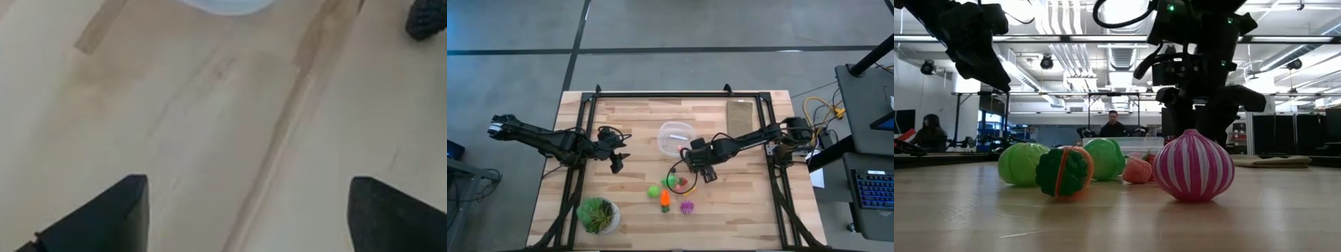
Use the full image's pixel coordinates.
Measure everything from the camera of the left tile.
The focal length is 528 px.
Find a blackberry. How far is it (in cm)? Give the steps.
Pixel: (426, 15)
Edge pixels: (413, 2), (441, 29)
Size in pixels = √((441 - 413)² + (29 - 2)²) = 39 px
Real size ≈ 2.1 cm
Depth = focal length · real size / size in pixels = 528 · 2.1 / 39 = 28.4 cm
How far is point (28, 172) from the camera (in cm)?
25.1
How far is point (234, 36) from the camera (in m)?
0.290
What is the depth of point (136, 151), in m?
0.259
